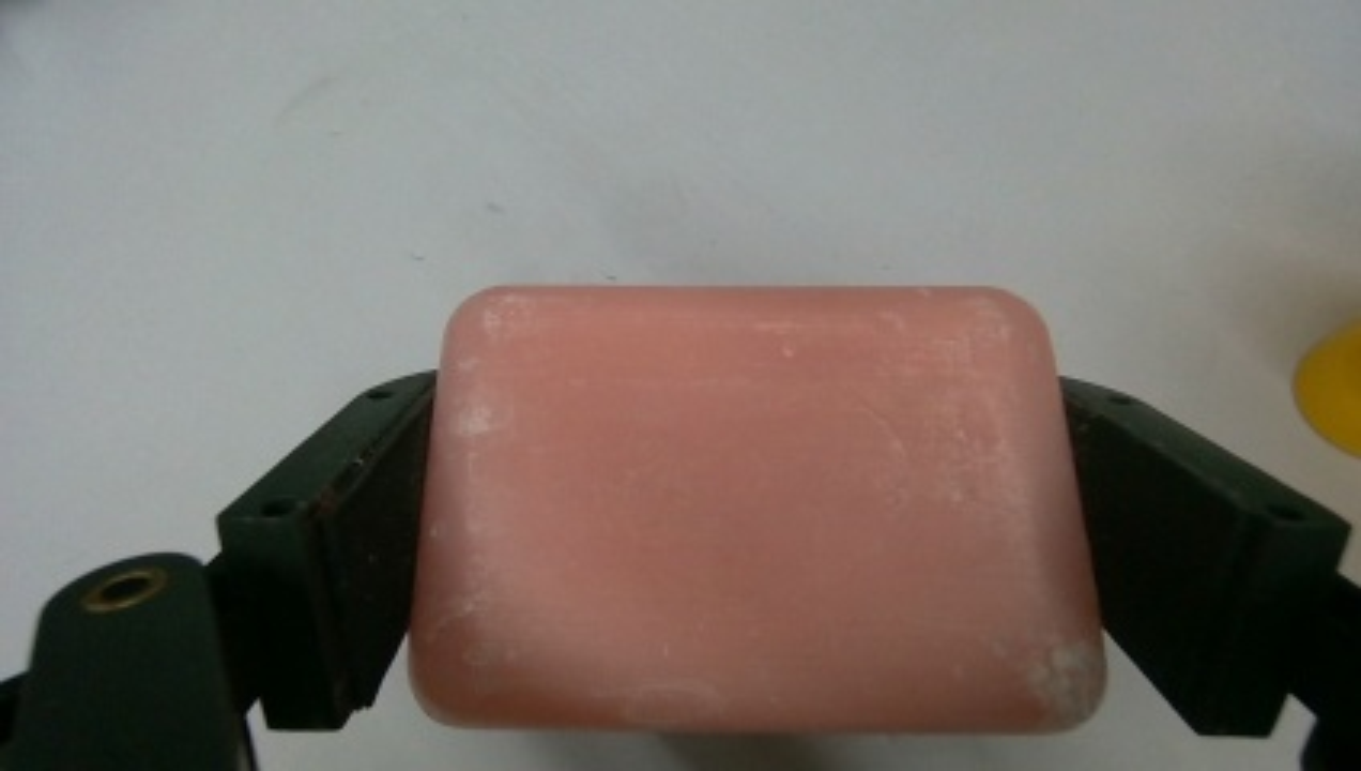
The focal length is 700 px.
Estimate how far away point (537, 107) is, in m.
0.189
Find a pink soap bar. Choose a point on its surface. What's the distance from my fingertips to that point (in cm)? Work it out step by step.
Where the fingertips would meet: pixel (734, 438), depth ~ 11.2 cm
Pink soap bar: pixel (752, 541), depth ~ 7.6 cm
Forward = object depth - fingertip depth = 7.6 - 11.2 = -3.6 cm
Right of the fingertips ~ -0.1 cm
Down from the fingertips ~ 0.9 cm
Total distance = sqrt(forward**2 + right**2 + down**2) = sqrt((-3.6)**2 + (-0.1)**2 + 0.9**2) = 3.7 cm
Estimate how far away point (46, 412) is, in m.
0.153
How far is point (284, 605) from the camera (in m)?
0.065
